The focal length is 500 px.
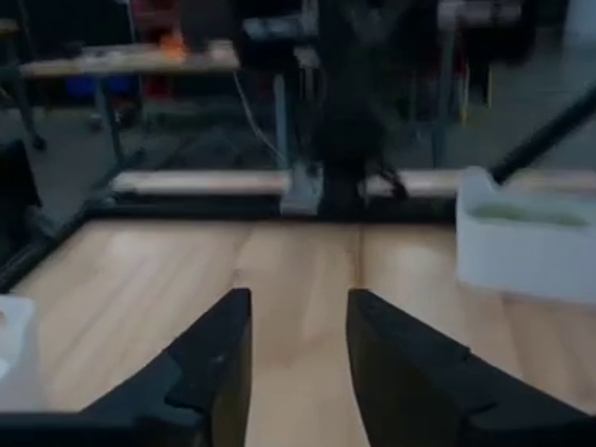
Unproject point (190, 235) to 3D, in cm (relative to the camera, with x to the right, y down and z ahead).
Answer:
(-14.3, 1.5, 65.8)

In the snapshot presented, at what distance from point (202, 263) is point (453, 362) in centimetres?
53.2

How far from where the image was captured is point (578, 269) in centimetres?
46.4

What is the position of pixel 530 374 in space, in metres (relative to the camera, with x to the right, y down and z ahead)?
(0.183, 0.120, 0.410)

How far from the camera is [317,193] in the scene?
701 mm

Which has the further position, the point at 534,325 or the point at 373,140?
the point at 373,140

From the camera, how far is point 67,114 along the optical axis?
476.6cm

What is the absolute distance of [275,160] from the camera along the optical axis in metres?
3.263

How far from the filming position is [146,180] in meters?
0.816

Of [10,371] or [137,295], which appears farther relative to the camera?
[137,295]

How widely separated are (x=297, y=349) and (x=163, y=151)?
10.790 feet

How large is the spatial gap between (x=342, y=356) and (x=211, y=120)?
3351 mm

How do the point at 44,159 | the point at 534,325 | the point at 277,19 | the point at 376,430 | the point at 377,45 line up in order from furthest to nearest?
1. the point at 44,159
2. the point at 534,325
3. the point at 277,19
4. the point at 377,45
5. the point at 376,430

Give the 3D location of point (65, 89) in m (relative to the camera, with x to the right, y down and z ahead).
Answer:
(-2.083, -1.205, 4.365)

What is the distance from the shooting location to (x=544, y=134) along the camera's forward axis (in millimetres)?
588

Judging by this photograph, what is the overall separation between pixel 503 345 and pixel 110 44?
4.218m

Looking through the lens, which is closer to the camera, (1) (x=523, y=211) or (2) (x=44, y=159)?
(1) (x=523, y=211)

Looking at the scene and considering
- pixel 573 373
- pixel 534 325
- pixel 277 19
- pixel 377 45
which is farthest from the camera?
pixel 534 325

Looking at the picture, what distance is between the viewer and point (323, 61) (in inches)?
12.81

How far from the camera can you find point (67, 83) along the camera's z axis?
13.909 feet

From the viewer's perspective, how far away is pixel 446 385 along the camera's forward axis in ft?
0.218

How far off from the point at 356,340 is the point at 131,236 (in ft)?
1.996

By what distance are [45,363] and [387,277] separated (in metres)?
0.347
